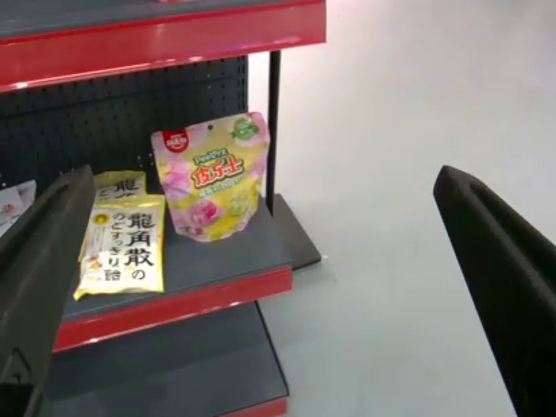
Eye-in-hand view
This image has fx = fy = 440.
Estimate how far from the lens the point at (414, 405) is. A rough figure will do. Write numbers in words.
one hundred twenty-two centimetres
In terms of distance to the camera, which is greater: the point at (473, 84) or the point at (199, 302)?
the point at (473, 84)
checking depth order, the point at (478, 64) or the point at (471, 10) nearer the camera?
the point at (478, 64)
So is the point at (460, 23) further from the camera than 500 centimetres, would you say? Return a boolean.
false
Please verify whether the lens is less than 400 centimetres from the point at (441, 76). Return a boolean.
true
